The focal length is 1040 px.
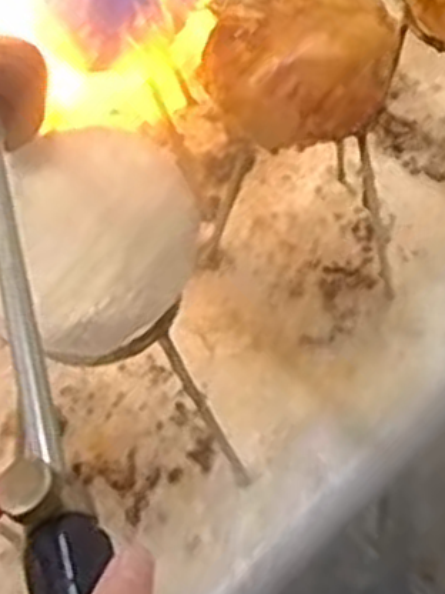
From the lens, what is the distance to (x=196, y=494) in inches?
28.46

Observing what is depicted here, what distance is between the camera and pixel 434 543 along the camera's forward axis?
1.498 metres

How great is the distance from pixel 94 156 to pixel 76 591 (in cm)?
30.3

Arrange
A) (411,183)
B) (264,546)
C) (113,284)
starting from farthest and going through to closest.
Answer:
(411,183) → (264,546) → (113,284)

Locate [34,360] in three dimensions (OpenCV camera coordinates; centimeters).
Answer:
(-7.2, 2.4, 41.8)

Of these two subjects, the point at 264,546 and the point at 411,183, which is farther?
the point at 411,183

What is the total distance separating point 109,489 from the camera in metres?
0.725

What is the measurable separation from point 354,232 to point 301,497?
0.228 meters

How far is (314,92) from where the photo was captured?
0.648 m

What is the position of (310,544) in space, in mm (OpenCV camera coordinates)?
(59, 163, 713)

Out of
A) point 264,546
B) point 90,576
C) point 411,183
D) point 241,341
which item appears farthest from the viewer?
point 411,183

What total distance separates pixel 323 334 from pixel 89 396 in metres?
0.176

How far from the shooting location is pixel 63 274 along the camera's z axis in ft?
1.826

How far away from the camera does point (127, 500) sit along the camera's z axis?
721 mm

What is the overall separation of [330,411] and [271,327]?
0.089 metres

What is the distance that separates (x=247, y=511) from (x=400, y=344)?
166mm

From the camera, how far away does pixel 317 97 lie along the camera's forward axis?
0.650 meters

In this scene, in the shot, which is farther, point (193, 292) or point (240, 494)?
point (193, 292)

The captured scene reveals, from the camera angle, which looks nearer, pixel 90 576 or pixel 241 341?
pixel 90 576

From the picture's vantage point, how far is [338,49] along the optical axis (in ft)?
2.134

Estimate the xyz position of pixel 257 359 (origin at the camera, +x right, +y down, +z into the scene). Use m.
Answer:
(0.026, 0.045, 0.772)

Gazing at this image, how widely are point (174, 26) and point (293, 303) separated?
0.748 feet

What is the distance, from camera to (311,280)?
816 millimetres
